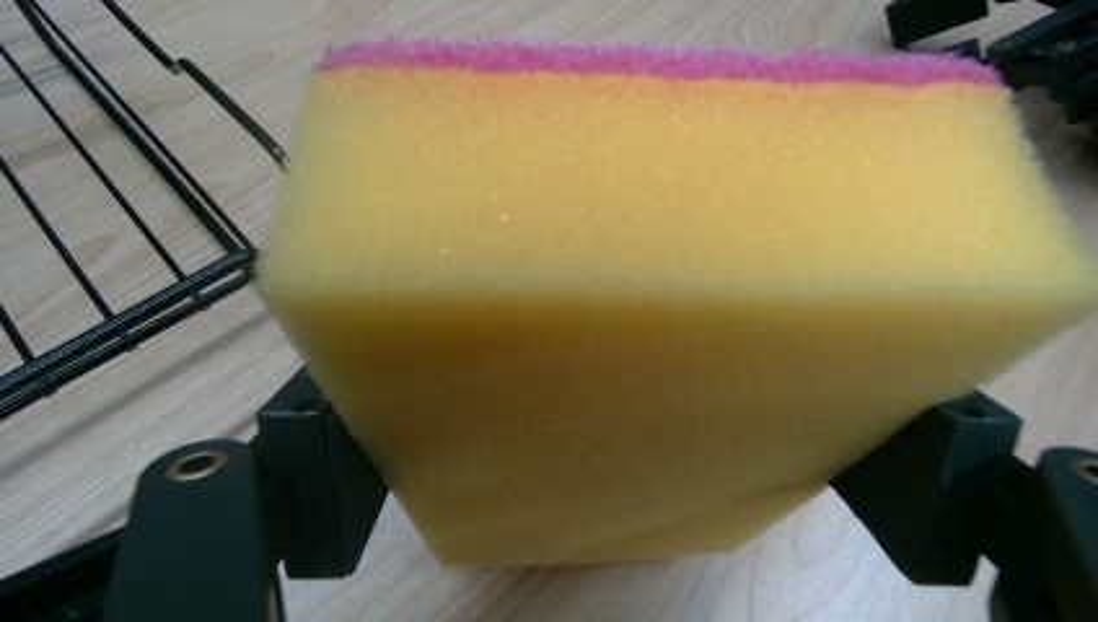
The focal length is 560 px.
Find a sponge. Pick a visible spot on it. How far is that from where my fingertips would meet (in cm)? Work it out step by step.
Where the fingertips would meet: pixel (597, 348), depth ≈ 11.4 cm
Sponge: pixel (674, 296), depth ≈ 3.9 cm
Ahead = object depth - fingertip depth = 3.9 - 11.4 = -7.5 cm
Right of the fingertips ≈ -0.1 cm
Down from the fingertips ≈ -0.8 cm
Distance = √(ahead² + right² + down²) = √((-7.5)² + (-0.1)² + (-0.8)²) = 7.5 cm
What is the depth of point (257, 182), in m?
0.21
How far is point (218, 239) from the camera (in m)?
0.19
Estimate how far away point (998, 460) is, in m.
0.07
